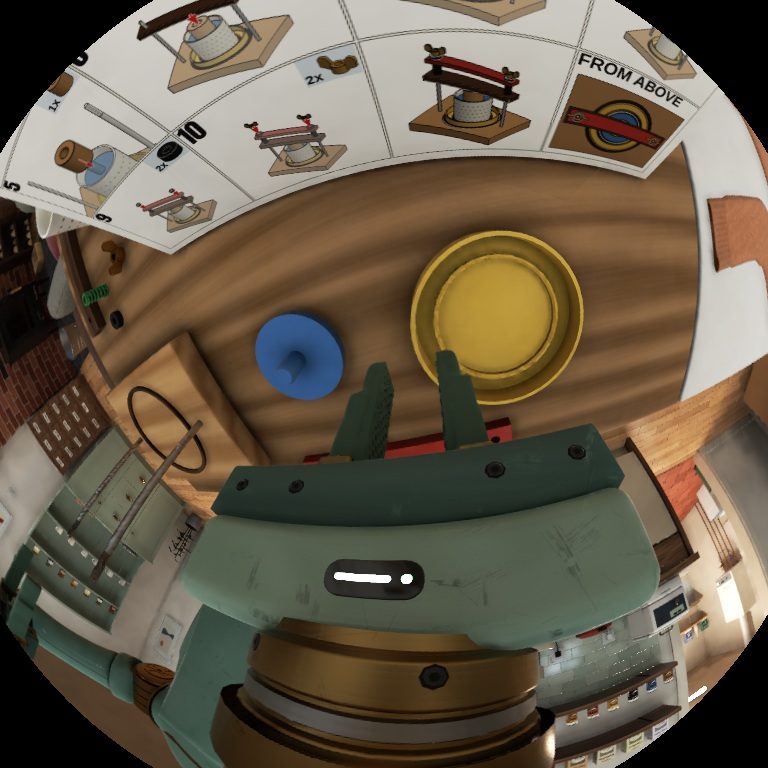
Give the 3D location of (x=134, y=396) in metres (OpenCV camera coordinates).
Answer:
(-0.322, 0.016, 0.243)

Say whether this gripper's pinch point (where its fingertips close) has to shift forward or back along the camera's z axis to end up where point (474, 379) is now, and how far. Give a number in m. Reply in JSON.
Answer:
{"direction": "forward", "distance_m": 0.064}

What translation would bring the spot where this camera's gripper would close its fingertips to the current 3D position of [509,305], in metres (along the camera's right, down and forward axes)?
(0.076, -0.051, 0.028)

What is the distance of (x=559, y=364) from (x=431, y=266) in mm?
128

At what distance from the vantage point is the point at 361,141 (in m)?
0.111

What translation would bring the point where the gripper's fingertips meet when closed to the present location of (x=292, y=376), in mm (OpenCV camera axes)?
(-85, 1, 41)

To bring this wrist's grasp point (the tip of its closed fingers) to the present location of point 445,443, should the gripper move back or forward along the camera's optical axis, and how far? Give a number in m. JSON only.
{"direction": "back", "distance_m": 0.065}

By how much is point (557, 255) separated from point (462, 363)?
11.1 centimetres

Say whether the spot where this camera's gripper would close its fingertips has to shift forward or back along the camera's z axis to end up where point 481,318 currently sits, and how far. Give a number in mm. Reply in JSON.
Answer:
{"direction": "forward", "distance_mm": 36}

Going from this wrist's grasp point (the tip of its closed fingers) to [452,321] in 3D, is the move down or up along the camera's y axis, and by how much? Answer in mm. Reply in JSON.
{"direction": "up", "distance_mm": 39}

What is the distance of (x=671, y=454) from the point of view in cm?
122.3

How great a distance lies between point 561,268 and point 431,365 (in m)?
0.125

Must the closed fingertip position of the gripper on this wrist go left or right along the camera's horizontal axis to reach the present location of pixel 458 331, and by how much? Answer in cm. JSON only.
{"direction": "right", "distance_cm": 3.9}

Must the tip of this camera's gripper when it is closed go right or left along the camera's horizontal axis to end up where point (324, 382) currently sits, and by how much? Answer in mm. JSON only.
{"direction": "left", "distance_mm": 67}

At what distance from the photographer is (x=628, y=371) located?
19.3 centimetres

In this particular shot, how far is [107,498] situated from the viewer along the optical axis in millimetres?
1393

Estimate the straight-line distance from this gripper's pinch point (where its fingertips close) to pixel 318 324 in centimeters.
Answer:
8.9

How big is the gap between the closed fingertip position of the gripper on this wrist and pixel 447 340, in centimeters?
6.4

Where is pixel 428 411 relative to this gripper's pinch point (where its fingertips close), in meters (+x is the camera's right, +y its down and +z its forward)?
(0.024, 0.032, 0.092)

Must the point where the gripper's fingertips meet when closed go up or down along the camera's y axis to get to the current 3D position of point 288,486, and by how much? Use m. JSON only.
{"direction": "down", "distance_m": 0.035}
